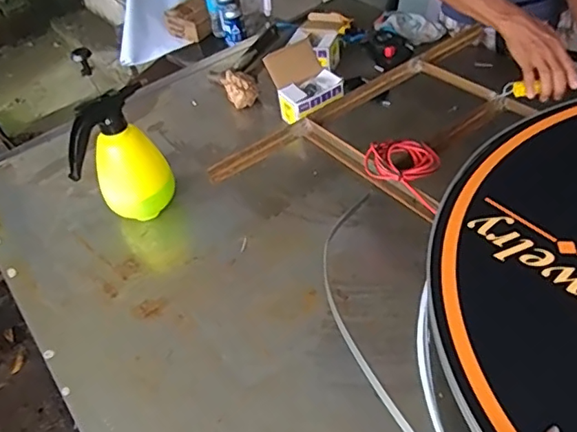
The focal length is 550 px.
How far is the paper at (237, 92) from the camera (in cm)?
135.0
